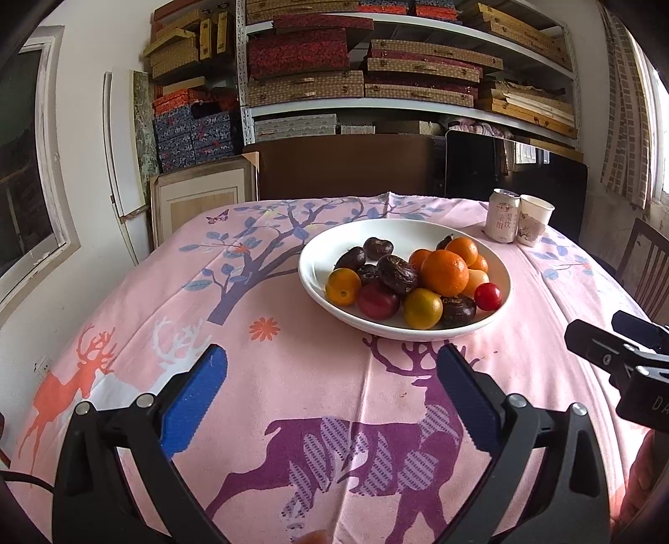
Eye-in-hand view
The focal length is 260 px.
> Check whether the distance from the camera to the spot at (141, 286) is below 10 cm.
No
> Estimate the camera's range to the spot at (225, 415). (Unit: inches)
6.7 in
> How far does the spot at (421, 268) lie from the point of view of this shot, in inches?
9.0 in
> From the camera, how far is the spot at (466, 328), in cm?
18.8 cm
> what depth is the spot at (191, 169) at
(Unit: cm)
109.6 cm
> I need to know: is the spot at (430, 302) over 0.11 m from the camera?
Yes
